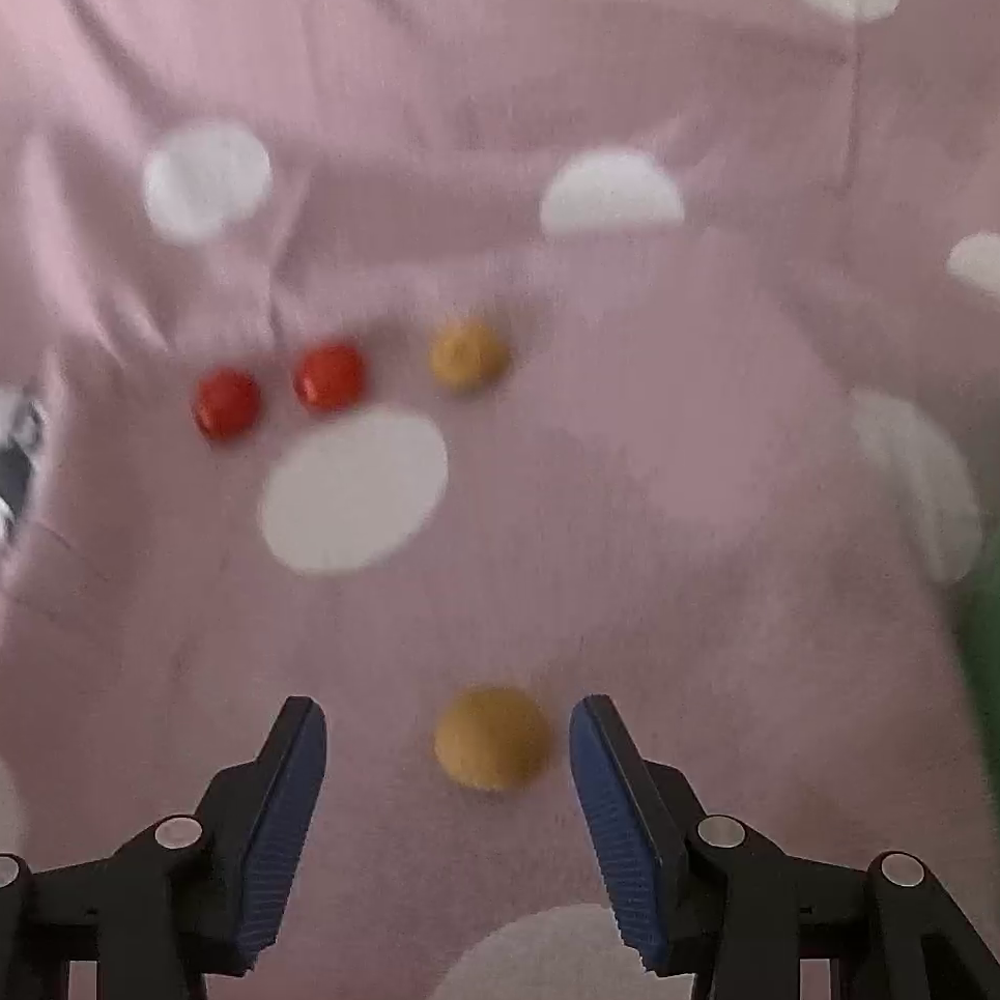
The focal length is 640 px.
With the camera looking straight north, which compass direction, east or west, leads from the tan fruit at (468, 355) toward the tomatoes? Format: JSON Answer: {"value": "west"}
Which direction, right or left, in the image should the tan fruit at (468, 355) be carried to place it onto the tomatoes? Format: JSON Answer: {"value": "left"}
